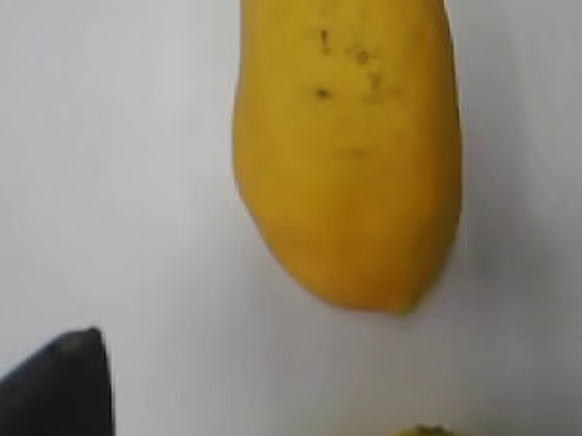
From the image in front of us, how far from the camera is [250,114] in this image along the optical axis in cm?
22.9

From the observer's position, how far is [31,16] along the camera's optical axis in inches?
11.21

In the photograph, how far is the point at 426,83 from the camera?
22.5 centimetres

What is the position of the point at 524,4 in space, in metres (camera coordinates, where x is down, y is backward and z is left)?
(-0.064, -0.272, -0.070)

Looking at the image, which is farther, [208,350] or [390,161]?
[208,350]

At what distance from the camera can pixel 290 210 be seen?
0.749 ft

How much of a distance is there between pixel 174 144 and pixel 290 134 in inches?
2.62

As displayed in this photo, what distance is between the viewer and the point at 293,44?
0.223 metres

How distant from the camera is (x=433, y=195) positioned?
0.226 meters

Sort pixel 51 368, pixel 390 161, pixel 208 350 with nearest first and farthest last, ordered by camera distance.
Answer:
1. pixel 51 368
2. pixel 390 161
3. pixel 208 350

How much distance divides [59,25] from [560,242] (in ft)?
0.537

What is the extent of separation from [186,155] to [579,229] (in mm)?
119

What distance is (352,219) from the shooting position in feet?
0.735

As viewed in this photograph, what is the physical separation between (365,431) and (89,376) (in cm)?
17.5

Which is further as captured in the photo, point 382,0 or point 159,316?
point 159,316

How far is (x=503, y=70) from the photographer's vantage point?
0.272m

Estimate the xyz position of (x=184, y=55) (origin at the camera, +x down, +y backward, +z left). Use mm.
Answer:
(-49, -281, 32)
